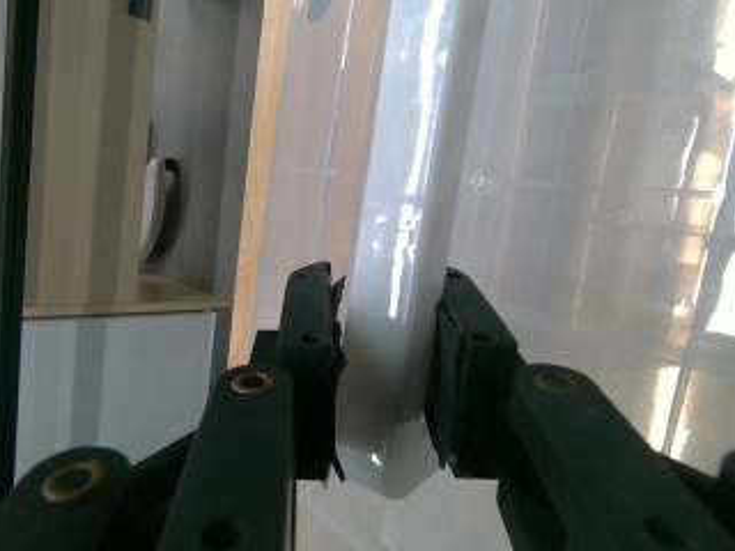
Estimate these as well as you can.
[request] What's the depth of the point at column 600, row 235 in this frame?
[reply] 0.276m
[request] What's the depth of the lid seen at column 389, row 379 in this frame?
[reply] 0.094m
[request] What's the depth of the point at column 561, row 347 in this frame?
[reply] 0.289m
